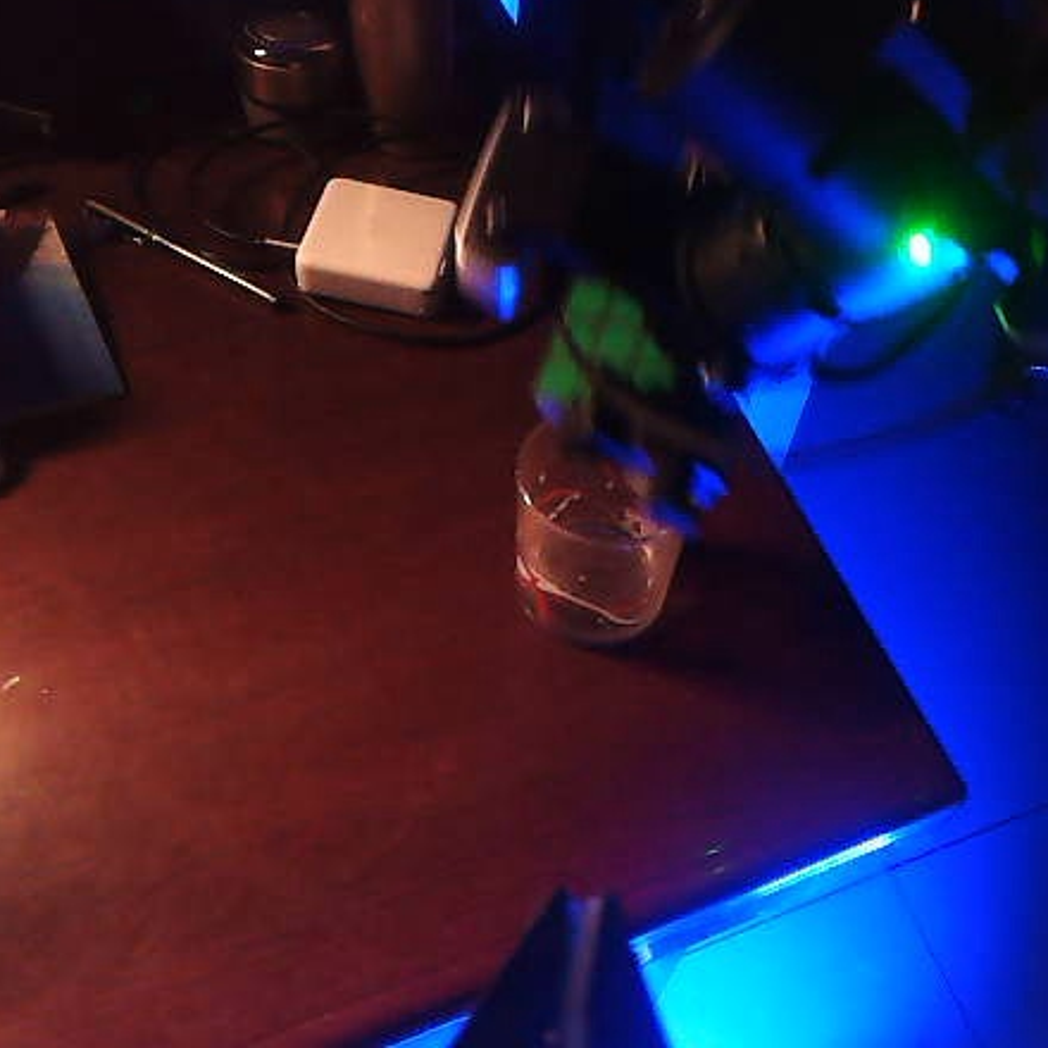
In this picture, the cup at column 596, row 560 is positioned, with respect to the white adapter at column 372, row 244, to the right.
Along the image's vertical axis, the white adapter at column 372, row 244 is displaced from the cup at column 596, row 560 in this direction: up.
